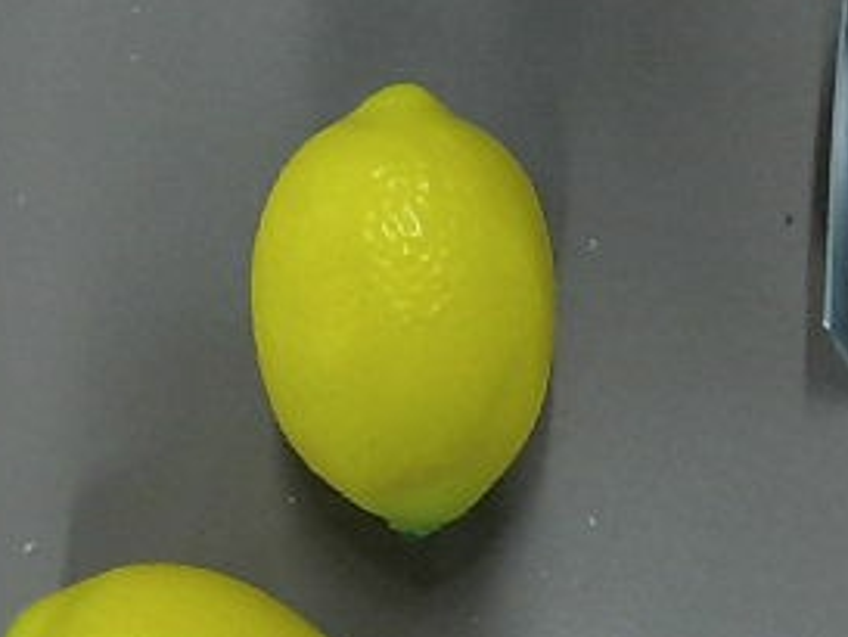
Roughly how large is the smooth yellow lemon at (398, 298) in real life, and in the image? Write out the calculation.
Physical size ≈ 7.4 cm
Edges: (277, 177), (529, 430)
Apparent size = sqrt((529 - 277)^2 + (430 - 177)^2) = 357 px
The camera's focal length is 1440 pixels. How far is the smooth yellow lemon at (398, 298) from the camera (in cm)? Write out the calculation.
Depth = focal length * physical size / apparent size = 1440 * 7.4 / 357 = 29.8 cm
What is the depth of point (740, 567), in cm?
32.9
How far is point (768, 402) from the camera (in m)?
0.332
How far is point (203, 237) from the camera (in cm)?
34.9
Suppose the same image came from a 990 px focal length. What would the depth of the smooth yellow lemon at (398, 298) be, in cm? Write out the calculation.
Depth = focal length * physical size / apparent size = 990 * 7.4 / 357 = 20.5 cm
